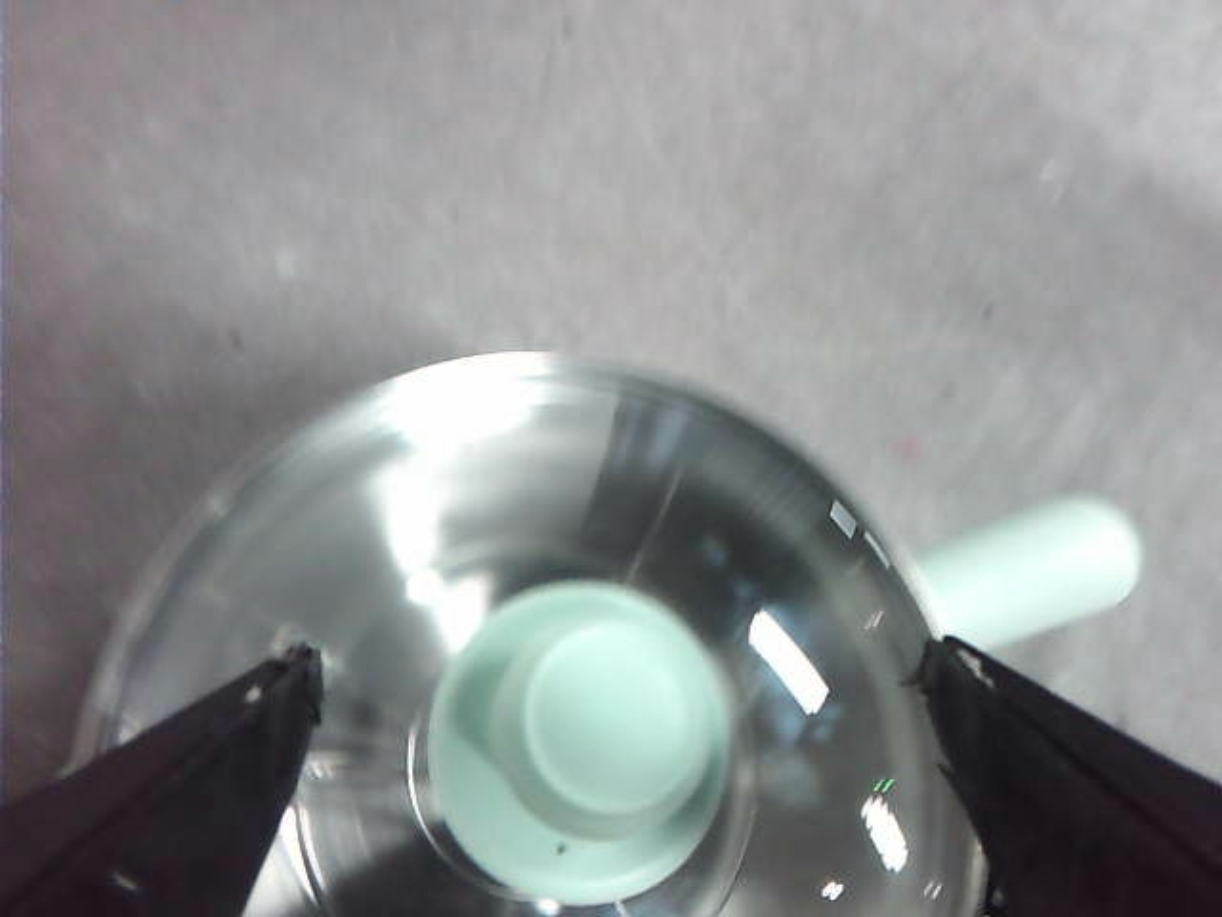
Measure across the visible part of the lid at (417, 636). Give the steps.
Real size ≈ 15.4 cm
Endpoints: (115, 636), (927, 636)
Size in the image = 927 − 115 = 812 px
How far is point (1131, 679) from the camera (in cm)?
34.8
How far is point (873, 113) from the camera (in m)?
0.443
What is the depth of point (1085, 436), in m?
0.390
